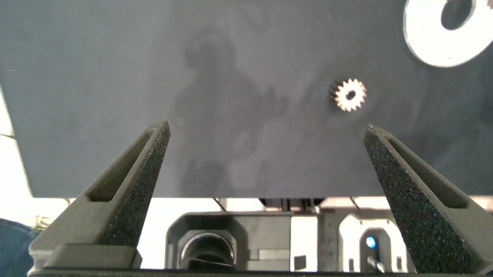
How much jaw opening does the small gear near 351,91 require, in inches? 1.7
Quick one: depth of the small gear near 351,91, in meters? 0.338
